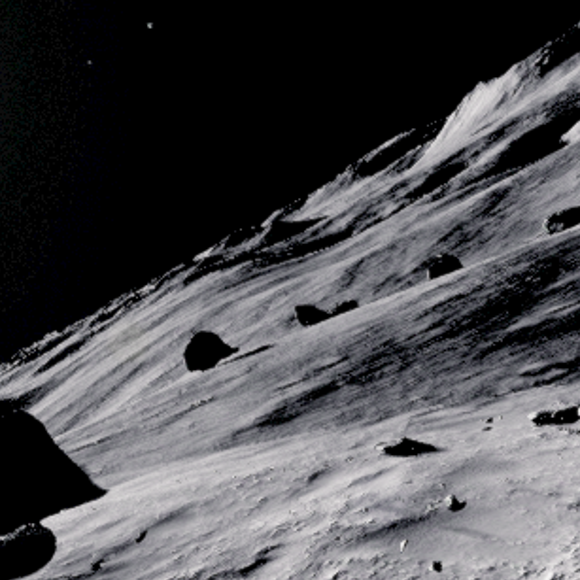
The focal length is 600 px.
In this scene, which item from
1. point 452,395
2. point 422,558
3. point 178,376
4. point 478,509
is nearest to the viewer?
point 422,558

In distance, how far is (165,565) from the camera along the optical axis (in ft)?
20.6

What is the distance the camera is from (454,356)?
50.4 ft

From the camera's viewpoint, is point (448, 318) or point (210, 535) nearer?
point (210, 535)

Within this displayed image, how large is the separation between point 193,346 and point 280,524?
2769 centimetres

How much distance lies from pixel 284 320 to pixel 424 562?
68.8 metres

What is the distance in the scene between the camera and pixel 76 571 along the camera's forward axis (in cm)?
695

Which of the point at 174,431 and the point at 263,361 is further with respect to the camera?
the point at 263,361

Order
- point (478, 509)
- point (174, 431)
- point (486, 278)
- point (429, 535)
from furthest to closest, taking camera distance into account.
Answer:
point (486, 278) > point (174, 431) > point (478, 509) > point (429, 535)

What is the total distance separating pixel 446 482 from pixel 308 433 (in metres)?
6.55

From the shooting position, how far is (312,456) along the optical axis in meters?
9.42

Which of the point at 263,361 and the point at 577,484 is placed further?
the point at 263,361

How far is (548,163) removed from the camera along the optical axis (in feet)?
278

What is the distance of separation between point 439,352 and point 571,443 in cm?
932

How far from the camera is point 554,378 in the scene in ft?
38.6

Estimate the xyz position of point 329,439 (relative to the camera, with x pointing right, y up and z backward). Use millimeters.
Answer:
(727, -2825, -10993)

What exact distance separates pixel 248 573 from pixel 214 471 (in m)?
4.94

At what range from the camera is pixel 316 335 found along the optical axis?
2563cm

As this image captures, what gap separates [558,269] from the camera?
20.2m

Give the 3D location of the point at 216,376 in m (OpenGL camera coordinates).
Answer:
(-3.16, -3.84, -25.32)

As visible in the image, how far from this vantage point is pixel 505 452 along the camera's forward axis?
7.05 meters

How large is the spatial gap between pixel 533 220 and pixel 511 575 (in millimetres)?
63316

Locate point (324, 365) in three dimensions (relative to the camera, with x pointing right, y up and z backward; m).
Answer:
(1.06, -2.58, -19.54)
